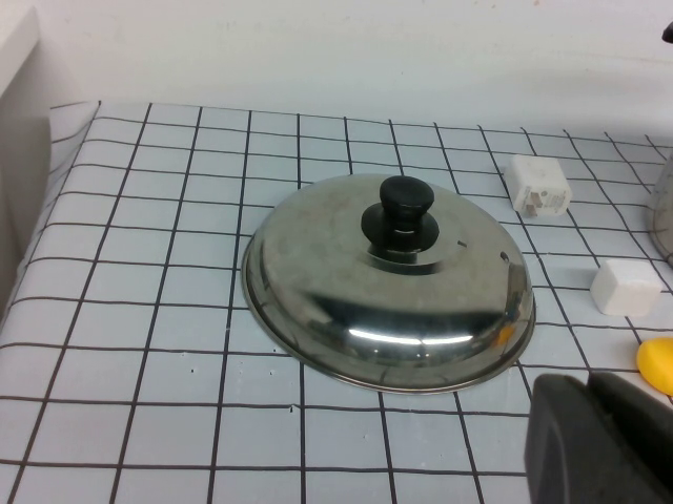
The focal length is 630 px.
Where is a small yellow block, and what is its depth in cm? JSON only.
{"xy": [655, 352], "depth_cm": 45.1}
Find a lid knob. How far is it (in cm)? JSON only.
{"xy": [398, 225], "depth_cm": 44.3}
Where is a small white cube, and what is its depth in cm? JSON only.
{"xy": [627, 286], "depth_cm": 48.7}
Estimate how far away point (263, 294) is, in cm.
44.0
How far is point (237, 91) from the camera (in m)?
0.68
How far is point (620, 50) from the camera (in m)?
0.69
